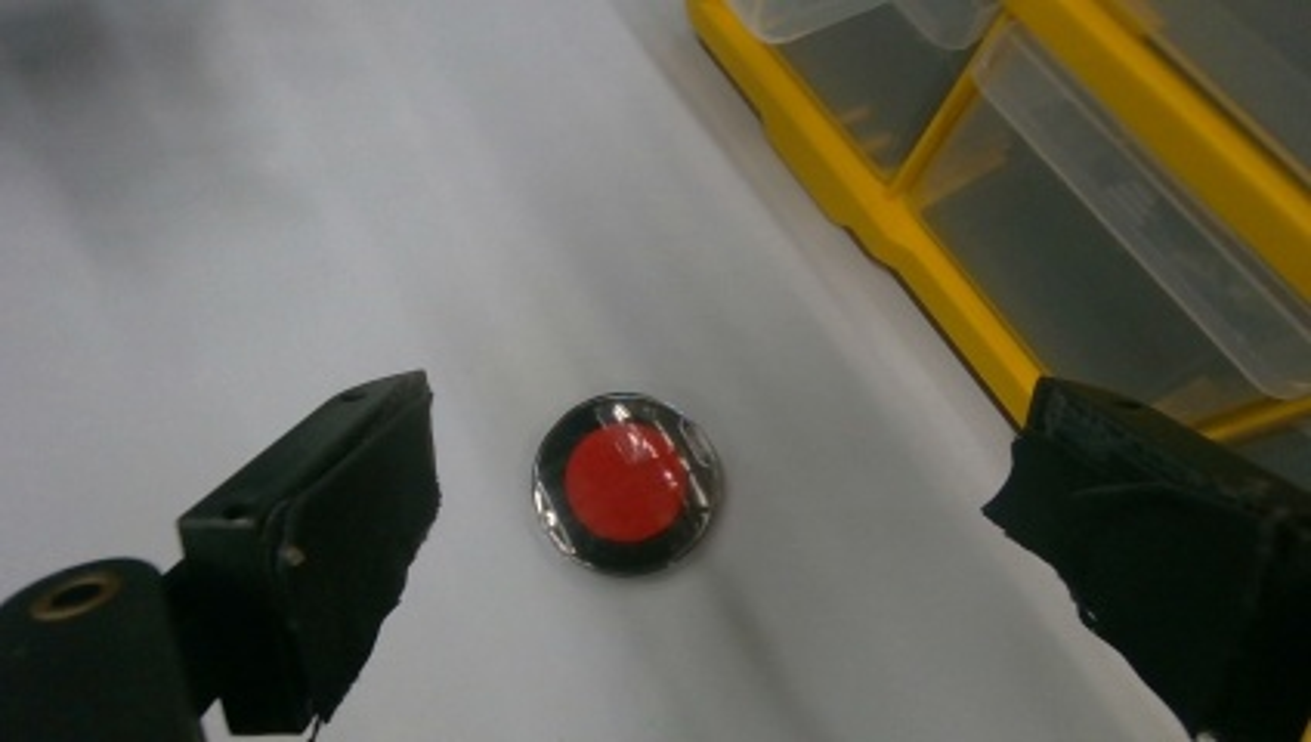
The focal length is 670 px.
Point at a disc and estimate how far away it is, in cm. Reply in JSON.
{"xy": [626, 480], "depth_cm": 22.2}
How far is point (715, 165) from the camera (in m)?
0.285
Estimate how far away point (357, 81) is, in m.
0.288
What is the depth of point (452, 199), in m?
0.269
